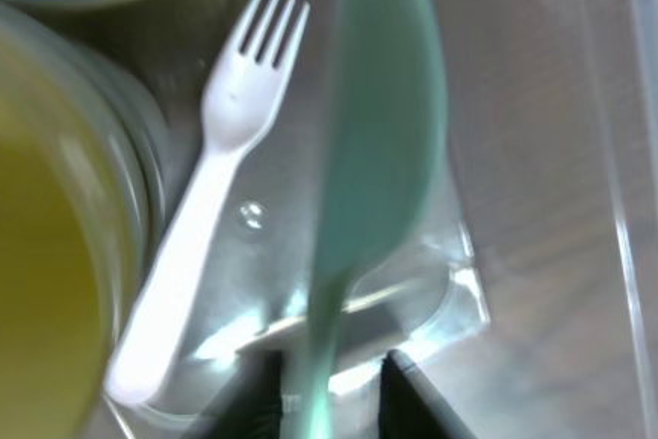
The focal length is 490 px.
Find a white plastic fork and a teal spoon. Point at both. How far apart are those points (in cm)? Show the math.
White plastic fork: at (245, 88), depth ≈ 17.5 cm
Teal spoon: at (389, 97), depth ≈ 18.5 cm
Offset in the image plane ≈ 5.3 cm
Depth offset = 18.5 - 17.5 = 1.0 cm
Total distance = √(offset in the image plane² + depth offset²) = √(5.3² + 1.0²) = 5.4 cm
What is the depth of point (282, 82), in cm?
17.8
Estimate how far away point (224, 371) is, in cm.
20.0
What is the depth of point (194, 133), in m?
0.177
